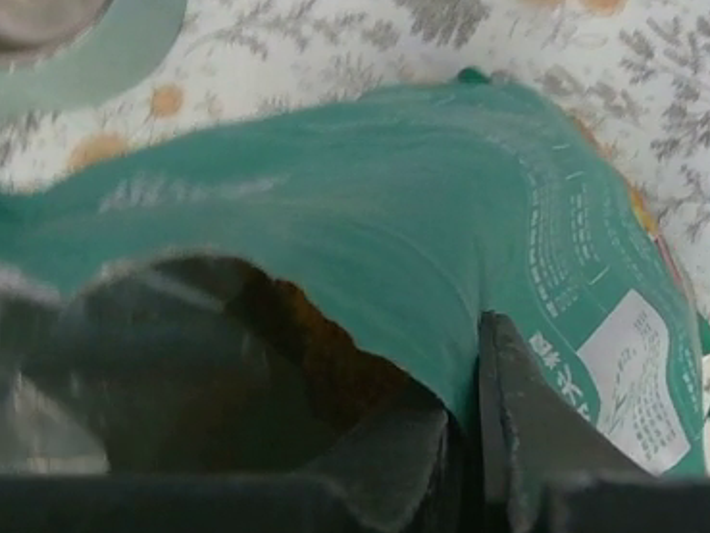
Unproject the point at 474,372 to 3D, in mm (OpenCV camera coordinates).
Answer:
(17, 14, 114)

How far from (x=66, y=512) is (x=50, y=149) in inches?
20.74

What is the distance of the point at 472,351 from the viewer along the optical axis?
0.121 m

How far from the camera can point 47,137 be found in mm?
529

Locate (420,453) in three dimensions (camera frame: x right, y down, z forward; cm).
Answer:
(0.7, 1.9, 8.6)

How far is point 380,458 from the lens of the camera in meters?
0.085

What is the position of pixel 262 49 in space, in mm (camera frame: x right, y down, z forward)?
(-54, -133, 515)

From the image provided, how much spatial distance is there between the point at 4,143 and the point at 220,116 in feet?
0.426

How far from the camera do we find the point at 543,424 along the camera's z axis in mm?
92

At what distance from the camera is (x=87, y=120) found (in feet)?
1.727

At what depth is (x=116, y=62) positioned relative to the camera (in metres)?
0.500

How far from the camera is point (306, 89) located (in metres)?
0.511

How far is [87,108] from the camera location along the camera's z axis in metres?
0.527

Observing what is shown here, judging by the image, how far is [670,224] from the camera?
0.482 m
